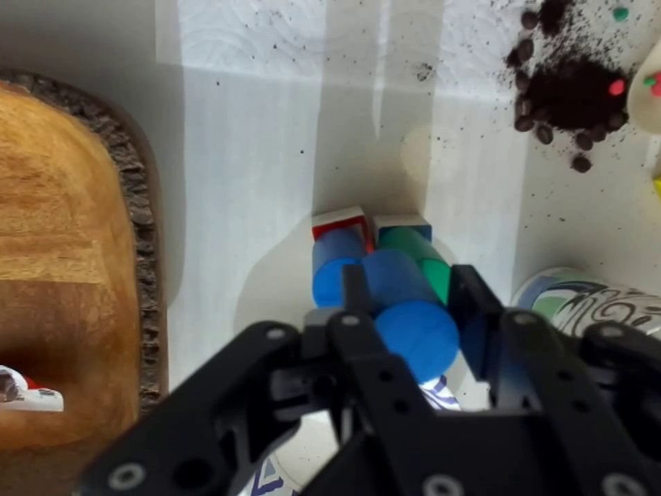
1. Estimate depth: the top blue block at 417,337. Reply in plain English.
It's about 15.6 cm away.
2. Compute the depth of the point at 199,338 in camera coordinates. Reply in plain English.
Roughly 31.6 cm from the viewpoint.
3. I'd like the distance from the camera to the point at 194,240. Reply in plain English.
Estimated at 29.9 cm.
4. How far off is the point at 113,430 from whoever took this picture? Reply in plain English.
The point at 113,430 sits about 29.1 cm away.
